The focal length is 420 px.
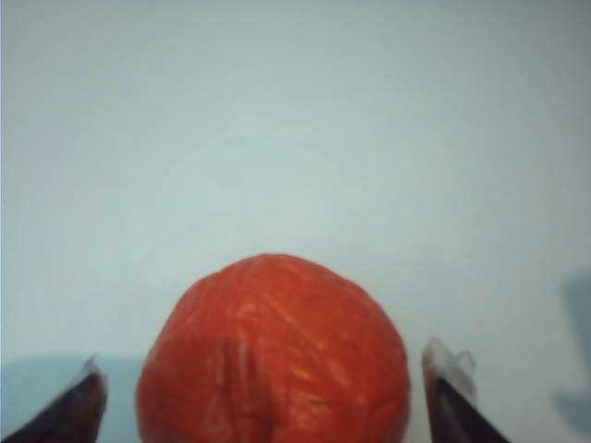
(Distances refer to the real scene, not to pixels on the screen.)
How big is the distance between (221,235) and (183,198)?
0.087 ft

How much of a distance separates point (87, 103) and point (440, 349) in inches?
8.21

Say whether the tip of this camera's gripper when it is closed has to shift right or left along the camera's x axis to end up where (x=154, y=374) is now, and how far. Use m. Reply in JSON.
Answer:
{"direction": "left", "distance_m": 0.025}

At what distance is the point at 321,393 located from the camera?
89mm

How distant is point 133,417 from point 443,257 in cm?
15.6

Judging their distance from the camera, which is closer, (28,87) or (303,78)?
(28,87)

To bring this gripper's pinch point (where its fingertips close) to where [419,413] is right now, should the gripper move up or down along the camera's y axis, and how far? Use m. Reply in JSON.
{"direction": "down", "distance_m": 0.035}

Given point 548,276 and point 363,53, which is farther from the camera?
point 363,53

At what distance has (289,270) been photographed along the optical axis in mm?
109

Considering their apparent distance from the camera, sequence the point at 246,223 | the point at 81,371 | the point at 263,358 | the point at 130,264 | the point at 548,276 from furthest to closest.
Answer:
the point at 548,276
the point at 246,223
the point at 130,264
the point at 81,371
the point at 263,358

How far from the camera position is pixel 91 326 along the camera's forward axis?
0.151 meters

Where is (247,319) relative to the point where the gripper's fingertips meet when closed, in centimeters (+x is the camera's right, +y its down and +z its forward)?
(-0.4, -1.5, 0.2)

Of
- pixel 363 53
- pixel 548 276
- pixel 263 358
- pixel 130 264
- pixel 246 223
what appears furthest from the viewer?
pixel 363 53

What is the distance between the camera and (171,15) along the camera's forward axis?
28.6cm

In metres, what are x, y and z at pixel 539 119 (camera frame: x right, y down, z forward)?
(0.184, -0.080, 0.328)

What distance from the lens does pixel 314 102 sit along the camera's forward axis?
268 millimetres

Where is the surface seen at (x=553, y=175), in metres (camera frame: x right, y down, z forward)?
(0.169, -0.032, 0.285)

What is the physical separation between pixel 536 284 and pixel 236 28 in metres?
0.251

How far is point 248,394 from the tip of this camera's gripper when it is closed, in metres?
0.008

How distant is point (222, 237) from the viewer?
18.8 cm

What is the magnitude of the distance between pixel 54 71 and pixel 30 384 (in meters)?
0.166

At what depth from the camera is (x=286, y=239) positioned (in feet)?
0.645

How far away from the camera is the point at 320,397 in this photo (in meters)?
0.089

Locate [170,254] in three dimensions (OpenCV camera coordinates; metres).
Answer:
(-0.056, 0.013, 0.176)

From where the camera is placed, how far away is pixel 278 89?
0.872ft

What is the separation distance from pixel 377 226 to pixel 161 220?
0.106 metres

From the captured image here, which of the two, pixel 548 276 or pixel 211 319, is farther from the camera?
pixel 548 276
